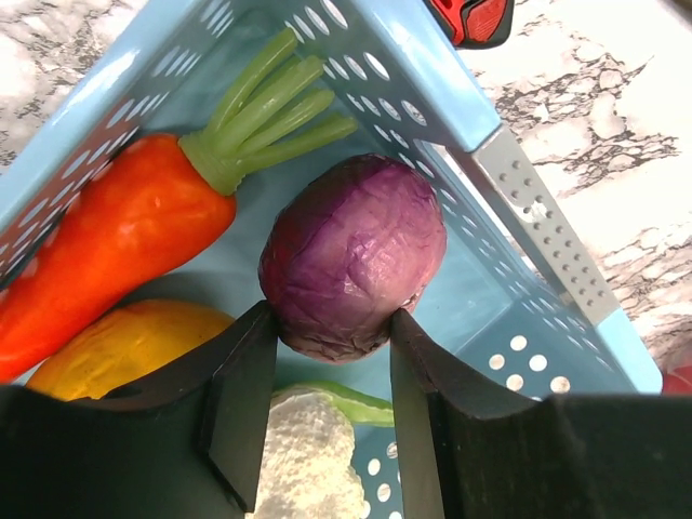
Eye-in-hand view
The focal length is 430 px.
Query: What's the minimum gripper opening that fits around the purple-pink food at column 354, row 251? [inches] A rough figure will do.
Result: around 3 in
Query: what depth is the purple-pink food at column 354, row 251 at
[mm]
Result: around 120 mm
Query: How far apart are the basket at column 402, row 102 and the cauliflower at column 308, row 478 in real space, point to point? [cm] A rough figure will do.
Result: around 14 cm
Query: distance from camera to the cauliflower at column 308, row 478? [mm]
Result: around 162 mm
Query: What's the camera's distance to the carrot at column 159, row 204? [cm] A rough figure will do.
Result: around 13 cm
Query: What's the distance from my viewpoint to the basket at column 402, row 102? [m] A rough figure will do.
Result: around 0.11 m
